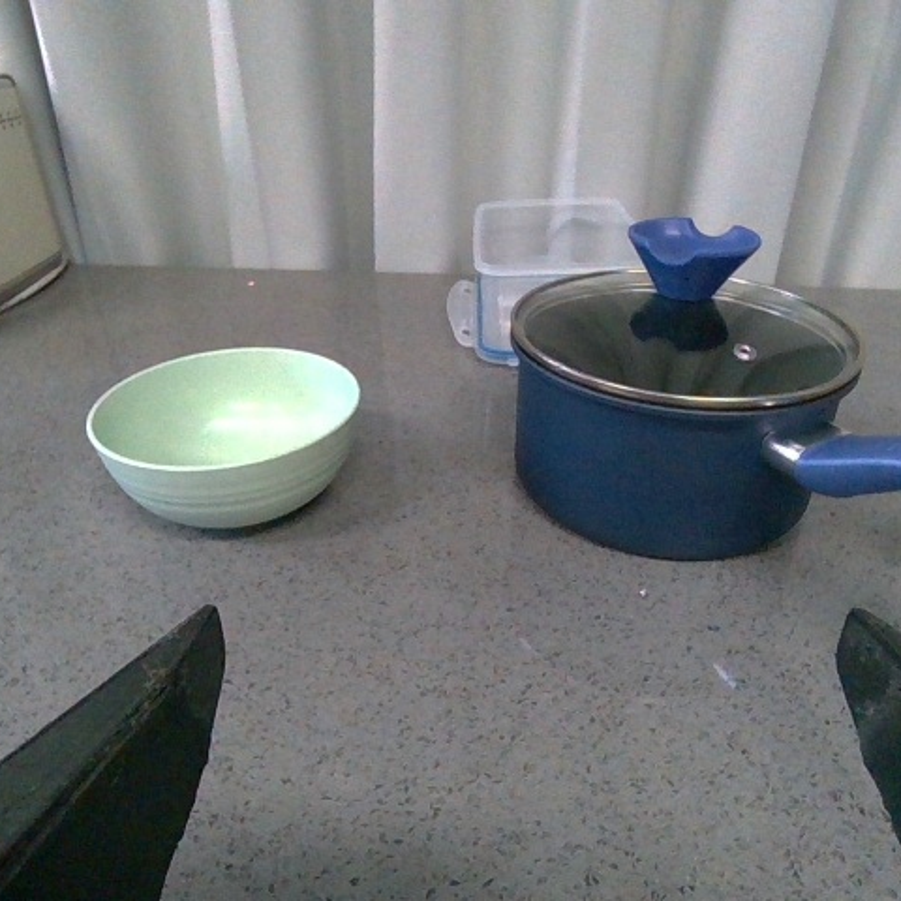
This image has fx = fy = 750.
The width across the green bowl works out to 4.9 inches.
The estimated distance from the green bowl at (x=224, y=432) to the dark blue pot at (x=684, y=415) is 10.3 inches.
